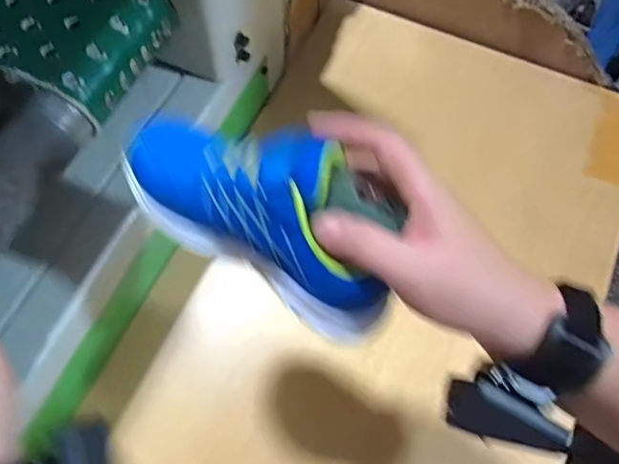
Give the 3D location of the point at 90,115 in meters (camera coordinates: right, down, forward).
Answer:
(-0.187, -0.100, 0.446)

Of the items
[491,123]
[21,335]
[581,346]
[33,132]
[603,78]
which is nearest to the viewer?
[581,346]

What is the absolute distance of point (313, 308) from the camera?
0.338m

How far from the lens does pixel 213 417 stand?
56.8 cm

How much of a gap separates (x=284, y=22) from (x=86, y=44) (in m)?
0.296

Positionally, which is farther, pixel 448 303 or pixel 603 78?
pixel 603 78

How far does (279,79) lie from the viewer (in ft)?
2.389

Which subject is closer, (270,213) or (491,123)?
(270,213)

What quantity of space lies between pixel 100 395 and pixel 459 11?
679mm

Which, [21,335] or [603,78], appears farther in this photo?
[603,78]

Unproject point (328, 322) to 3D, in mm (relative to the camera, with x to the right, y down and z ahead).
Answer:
(11, 57, 340)

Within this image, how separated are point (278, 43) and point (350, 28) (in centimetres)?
15.0

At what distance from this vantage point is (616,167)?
2.313ft

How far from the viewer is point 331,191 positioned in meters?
0.306

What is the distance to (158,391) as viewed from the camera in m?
0.575

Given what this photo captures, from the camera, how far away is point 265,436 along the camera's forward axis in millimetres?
561

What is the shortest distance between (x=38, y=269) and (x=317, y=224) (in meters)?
0.318

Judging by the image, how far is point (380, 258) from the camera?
292mm

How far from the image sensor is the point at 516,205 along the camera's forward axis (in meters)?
0.656

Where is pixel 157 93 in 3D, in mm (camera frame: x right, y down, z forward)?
(-165, -151, 571)

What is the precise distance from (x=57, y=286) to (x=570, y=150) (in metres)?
0.626

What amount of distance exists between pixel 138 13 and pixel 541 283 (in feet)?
1.308

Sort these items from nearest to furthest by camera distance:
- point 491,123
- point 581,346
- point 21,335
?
1. point 581,346
2. point 21,335
3. point 491,123
